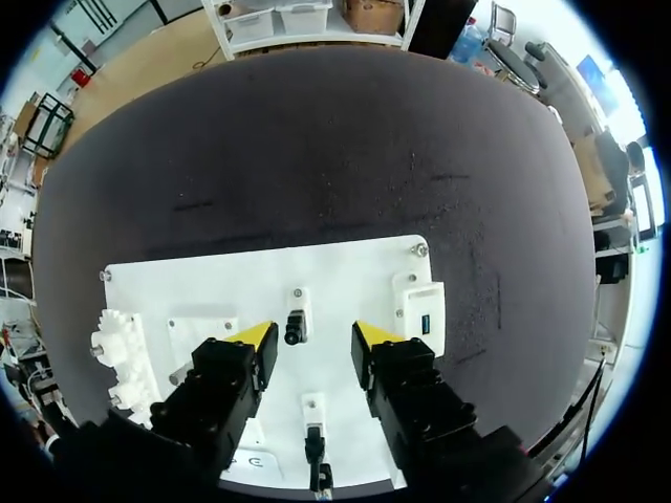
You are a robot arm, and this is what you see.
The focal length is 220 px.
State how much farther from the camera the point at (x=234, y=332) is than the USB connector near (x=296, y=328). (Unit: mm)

34 mm

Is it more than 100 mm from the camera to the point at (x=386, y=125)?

yep

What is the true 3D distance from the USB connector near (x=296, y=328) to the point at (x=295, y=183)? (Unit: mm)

102 mm

